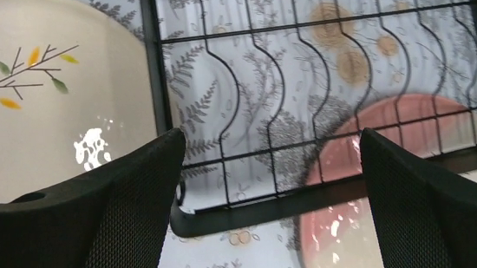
Does the plate at (340, 251) lie closer than 100 millimeters to the tips of the claw? No
